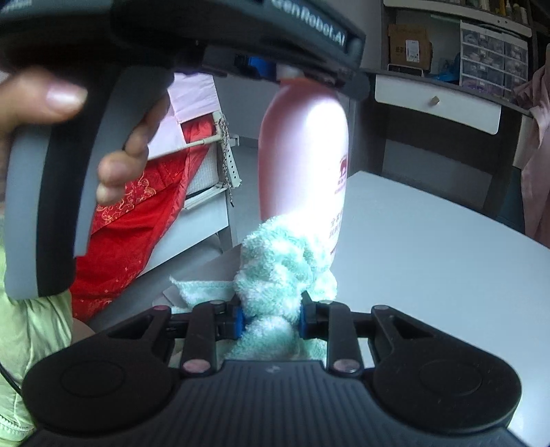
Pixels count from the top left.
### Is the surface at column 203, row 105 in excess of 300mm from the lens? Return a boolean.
True

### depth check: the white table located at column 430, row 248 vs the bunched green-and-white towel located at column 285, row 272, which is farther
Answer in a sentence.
Between the white table located at column 430, row 248 and the bunched green-and-white towel located at column 285, row 272, the one lying at greater depth is the white table.

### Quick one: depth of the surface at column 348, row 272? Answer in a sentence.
The depth of the surface at column 348, row 272 is 243mm.

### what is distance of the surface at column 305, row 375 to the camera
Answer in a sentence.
As far as I can tell, the surface at column 305, row 375 is 54mm from the camera.

